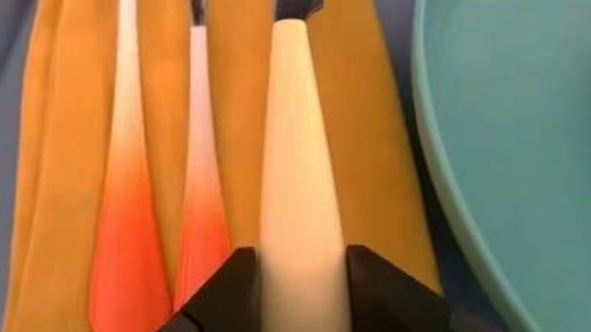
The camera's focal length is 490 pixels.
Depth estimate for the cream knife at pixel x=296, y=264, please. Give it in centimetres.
10.1 cm

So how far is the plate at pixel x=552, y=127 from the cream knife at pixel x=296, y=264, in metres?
0.120 m

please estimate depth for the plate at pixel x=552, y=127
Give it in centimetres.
17.6 cm

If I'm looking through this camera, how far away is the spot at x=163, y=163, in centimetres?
14.2 cm

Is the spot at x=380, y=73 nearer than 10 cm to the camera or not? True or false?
false

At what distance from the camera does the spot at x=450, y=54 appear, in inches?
7.0 in

